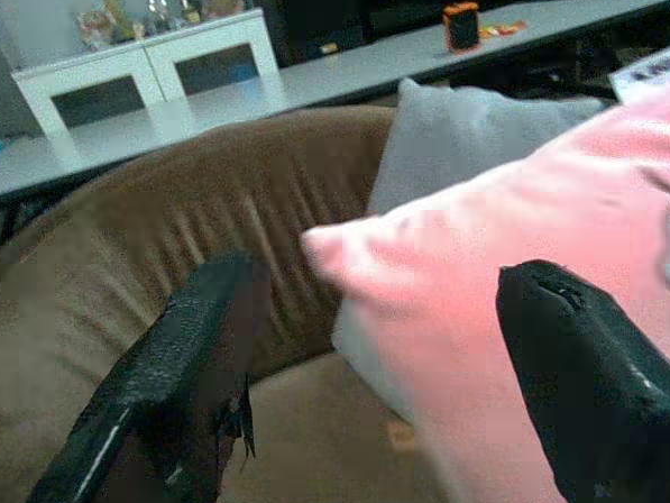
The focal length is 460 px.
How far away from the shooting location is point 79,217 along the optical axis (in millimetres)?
652

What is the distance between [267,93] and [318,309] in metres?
0.562

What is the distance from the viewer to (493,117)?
18.14 inches

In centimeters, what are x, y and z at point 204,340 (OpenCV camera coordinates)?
(-1.9, 1.3, 6.8)

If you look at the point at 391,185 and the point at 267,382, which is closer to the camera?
the point at 391,185

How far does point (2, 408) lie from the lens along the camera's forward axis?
1.622 feet

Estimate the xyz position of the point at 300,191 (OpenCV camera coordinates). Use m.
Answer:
(-0.053, -0.093, 0.711)

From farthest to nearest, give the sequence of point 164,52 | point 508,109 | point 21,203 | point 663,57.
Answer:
point 164,52 → point 21,203 → point 508,109 → point 663,57

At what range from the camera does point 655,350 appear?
0.213ft

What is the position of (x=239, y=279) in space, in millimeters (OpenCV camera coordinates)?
(-17, 5, 83)

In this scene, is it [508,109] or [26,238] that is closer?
[508,109]

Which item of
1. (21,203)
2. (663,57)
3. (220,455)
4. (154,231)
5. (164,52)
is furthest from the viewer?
(164,52)

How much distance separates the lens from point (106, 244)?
0.644 m

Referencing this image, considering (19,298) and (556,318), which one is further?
(19,298)

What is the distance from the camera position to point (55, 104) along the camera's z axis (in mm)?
1304

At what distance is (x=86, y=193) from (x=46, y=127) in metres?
0.828

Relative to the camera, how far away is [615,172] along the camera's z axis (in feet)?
0.718

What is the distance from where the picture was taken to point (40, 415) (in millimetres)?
515

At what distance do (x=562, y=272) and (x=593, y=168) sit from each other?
0.173 meters

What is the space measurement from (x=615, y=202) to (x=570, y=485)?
181mm

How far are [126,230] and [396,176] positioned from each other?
39.3cm

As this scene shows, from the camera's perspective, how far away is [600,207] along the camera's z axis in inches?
8.54

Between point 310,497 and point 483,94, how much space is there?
494mm
